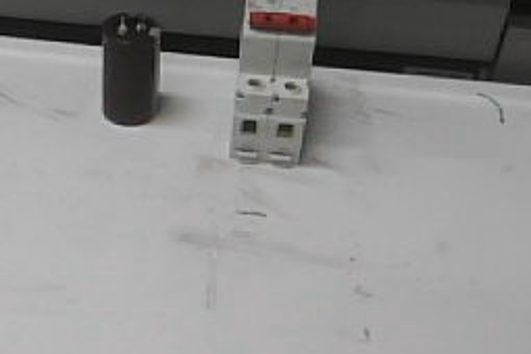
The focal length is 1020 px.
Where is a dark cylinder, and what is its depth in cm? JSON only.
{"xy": [132, 38], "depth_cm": 50.7}
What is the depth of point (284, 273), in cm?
46.0
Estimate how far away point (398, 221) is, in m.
0.488
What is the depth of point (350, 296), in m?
0.450
